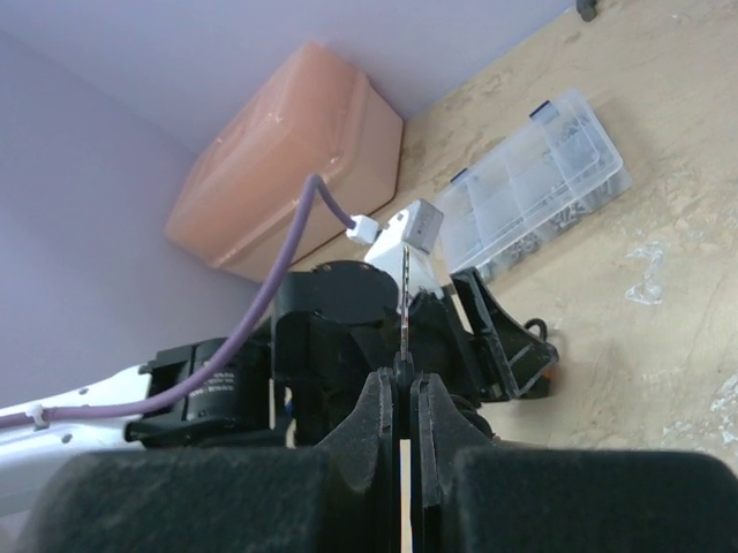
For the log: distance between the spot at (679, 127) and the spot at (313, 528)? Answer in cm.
Roughly 51.5 cm.

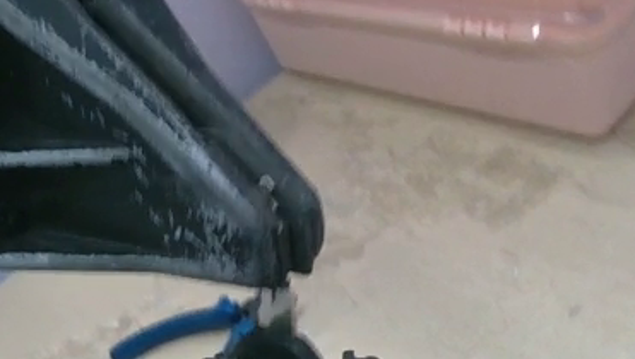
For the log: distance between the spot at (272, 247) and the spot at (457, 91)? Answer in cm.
Roughly 55.0 cm.

